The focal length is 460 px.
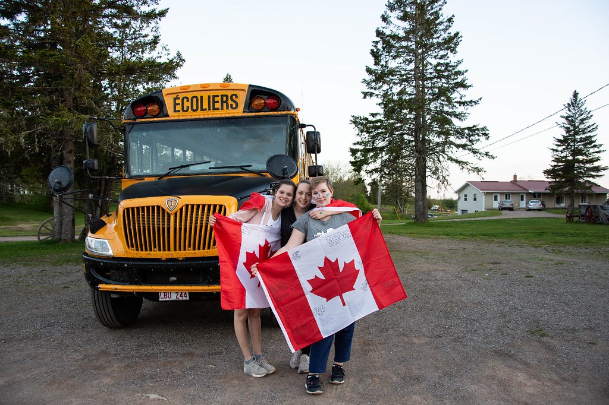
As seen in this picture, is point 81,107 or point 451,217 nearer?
point 81,107

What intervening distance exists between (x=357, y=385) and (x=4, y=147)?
13103 mm

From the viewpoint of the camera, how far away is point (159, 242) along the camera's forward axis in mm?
4562

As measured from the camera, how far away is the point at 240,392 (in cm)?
361

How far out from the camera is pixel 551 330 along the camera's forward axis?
16.8ft

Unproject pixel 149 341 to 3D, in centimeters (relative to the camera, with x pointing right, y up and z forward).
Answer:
(-171, -154, 503)

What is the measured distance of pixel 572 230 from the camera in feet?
69.5

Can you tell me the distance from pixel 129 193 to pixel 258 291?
2204 millimetres

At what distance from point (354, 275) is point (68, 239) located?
49.6 feet

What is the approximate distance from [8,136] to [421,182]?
858 inches

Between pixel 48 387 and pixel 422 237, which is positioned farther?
pixel 422 237

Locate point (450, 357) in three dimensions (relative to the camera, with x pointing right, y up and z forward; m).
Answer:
(1.39, -1.48, 4.33)

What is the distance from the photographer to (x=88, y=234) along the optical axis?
16.2ft

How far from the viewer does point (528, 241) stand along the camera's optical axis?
15.9 meters

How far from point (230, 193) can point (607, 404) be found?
12.1ft

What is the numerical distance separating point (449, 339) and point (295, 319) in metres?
2.12

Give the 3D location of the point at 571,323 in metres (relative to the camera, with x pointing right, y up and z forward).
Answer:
(3.13, -1.43, 5.35)

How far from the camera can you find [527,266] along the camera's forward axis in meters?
9.92

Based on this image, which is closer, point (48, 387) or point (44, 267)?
point (48, 387)

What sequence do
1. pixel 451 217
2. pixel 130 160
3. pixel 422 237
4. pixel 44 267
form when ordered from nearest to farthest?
pixel 130 160
pixel 44 267
pixel 422 237
pixel 451 217

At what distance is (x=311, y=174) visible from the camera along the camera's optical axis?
281 inches

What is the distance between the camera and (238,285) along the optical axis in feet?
12.6

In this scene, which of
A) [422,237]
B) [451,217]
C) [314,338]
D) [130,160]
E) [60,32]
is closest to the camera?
[314,338]
